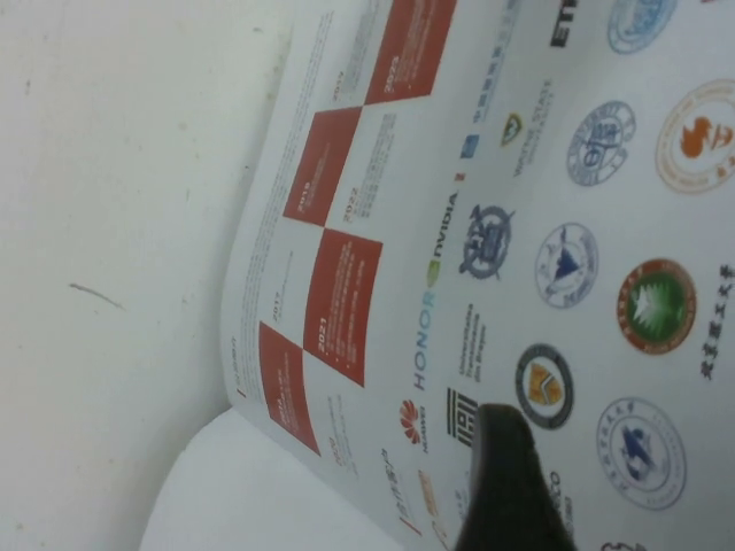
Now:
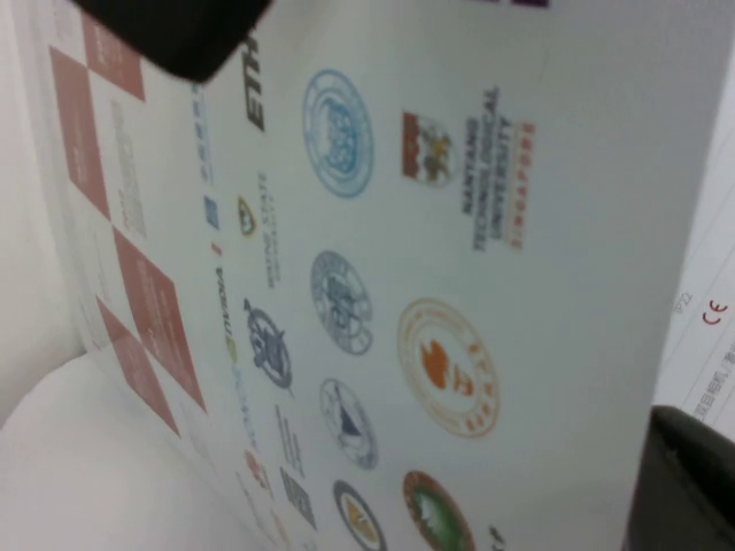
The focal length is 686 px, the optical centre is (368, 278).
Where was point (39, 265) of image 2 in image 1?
[171, 348]
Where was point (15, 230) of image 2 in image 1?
[141, 324]
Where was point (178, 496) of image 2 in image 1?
[334, 525]
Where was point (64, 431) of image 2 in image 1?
[230, 488]
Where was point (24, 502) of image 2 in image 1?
out of view
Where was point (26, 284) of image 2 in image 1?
[166, 367]
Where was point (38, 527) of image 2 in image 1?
out of view
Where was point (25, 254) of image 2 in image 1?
[156, 342]
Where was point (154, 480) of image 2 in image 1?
[311, 515]
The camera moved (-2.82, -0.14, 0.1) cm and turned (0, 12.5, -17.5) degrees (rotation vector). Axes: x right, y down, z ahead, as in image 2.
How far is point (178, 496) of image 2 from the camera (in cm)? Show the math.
In image 1: (334, 525)
Lens distortion: small
With the camera's turn undone = (334, 525) rotated by (0, -12.5, 17.5) degrees = (104, 491)
Parallax in x = 104 − 178 = -74 px
Pixels from centre = 104 − 368 = -264 px
Depth = (focal length × move right − pixels from centre × move ahead) ÷ parallax = (686 × (-2.82) − (-264) × 0.1) ÷ (-74) = (-1934.52 − (-26.4)) ÷ (-74) = -1908.12 ÷ (-74) = 25.8 cm
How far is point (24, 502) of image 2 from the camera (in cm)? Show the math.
In image 1: out of view, so can't triangulate
Depth by eye ≈ 29.3 cm
